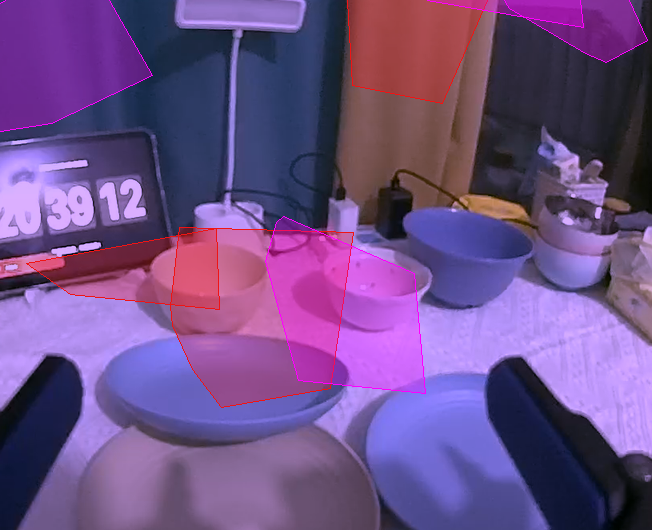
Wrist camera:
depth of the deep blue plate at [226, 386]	42 cm
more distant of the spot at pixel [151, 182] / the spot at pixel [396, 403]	the spot at pixel [151, 182]
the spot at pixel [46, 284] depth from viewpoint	50 cm
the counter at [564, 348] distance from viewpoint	51 cm
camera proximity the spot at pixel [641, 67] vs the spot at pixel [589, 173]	the spot at pixel [589, 173]
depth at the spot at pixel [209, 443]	36 cm
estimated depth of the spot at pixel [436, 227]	63 cm
